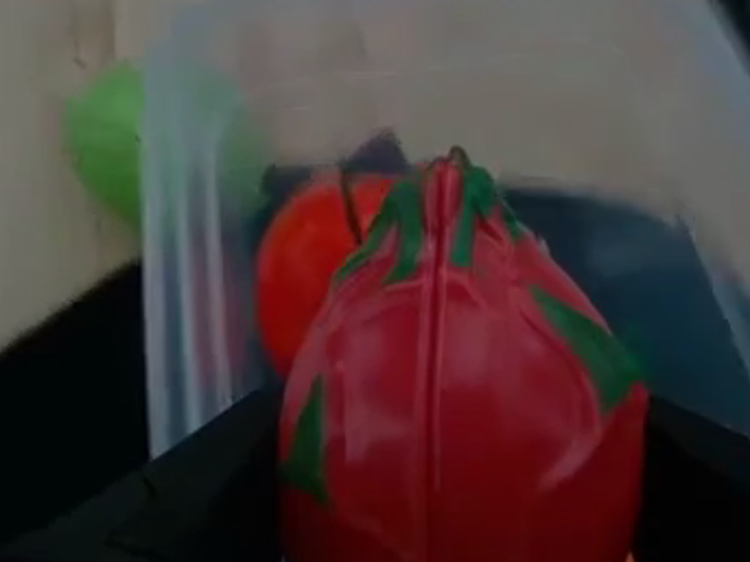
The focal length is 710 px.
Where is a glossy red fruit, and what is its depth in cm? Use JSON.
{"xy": [462, 425], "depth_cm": 7.1}
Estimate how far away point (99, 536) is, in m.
0.061
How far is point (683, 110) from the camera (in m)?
0.280
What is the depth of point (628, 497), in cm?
8.1
